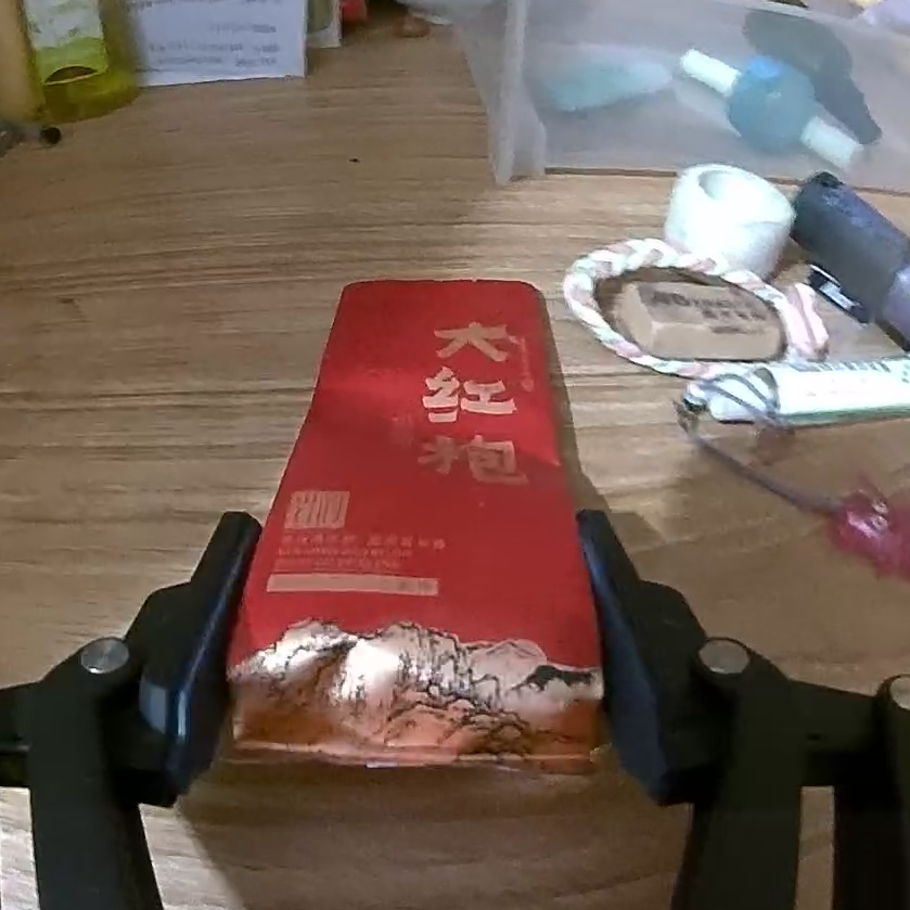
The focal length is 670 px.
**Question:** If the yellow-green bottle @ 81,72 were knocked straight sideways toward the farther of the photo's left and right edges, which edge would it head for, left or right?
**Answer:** right

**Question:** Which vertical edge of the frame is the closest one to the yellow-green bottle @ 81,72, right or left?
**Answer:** left

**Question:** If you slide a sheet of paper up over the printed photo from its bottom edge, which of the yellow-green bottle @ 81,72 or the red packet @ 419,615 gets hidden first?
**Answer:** the red packet

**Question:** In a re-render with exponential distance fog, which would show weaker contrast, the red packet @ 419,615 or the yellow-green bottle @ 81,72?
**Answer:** the yellow-green bottle

